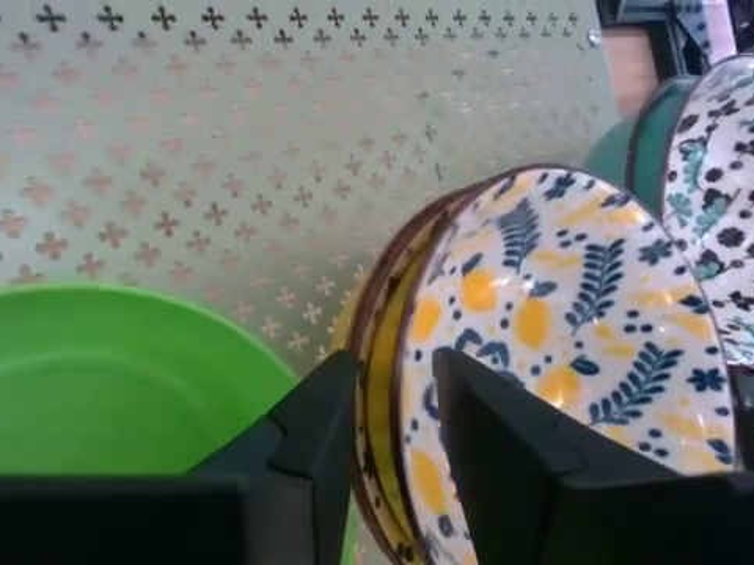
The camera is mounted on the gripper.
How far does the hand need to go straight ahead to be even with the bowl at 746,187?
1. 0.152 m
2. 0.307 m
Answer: 1
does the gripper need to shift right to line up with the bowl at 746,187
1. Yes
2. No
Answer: 1
